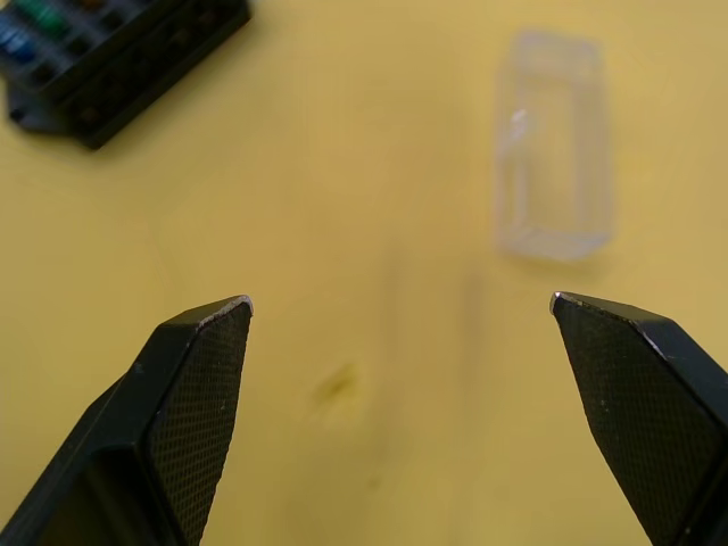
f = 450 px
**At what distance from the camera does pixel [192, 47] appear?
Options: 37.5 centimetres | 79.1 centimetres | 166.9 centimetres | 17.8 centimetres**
17.8 centimetres

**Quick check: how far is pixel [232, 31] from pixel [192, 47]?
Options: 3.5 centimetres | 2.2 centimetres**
2.2 centimetres

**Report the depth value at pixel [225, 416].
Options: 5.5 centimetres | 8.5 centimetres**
8.5 centimetres

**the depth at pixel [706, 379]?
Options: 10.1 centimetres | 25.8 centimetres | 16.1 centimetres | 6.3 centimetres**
6.3 centimetres

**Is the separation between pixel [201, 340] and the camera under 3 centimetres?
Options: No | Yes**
No

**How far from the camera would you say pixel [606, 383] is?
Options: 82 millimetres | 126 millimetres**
82 millimetres

